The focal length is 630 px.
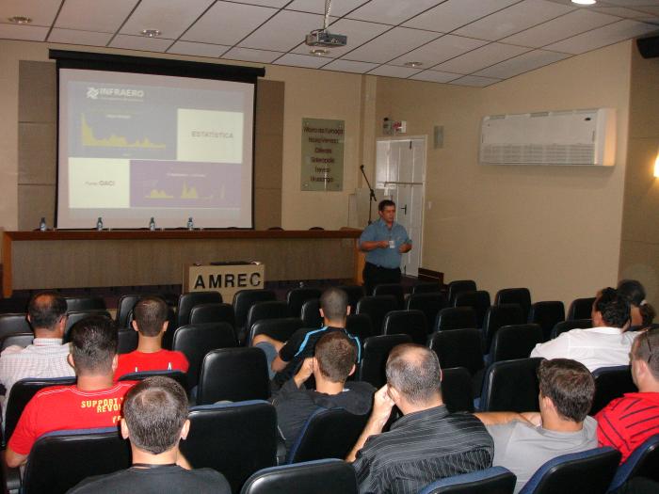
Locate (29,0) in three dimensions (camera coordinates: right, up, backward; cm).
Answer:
(-298, 245, -624)

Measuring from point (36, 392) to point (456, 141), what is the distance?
27.3 feet

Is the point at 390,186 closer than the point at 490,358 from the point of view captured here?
No

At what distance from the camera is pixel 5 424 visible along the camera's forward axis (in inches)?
105

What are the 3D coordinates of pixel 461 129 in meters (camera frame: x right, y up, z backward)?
(2.06, 1.83, -9.80)

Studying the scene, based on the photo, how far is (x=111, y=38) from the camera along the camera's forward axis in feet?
25.1

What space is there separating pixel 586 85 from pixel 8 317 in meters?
6.75

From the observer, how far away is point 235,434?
7.88 ft

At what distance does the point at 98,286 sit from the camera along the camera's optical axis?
8617 mm

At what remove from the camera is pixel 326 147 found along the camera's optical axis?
460 inches

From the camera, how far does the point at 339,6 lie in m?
6.14

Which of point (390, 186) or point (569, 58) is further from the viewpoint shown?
point (390, 186)

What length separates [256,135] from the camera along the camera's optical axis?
1097cm

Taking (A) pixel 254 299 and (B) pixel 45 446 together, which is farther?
(A) pixel 254 299

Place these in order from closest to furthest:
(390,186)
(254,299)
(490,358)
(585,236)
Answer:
(490,358) → (254,299) → (585,236) → (390,186)

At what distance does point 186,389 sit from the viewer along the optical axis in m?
3.01

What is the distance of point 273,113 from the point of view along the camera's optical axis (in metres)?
11.1

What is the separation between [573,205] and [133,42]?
5.85 meters

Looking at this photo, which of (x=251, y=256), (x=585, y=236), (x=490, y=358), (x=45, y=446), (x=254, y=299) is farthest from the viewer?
(x=251, y=256)

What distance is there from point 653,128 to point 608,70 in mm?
975

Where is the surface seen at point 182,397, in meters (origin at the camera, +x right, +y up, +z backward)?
(-0.43, -0.44, -1.84)

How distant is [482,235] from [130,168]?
214 inches

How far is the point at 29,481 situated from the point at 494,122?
8.04 m
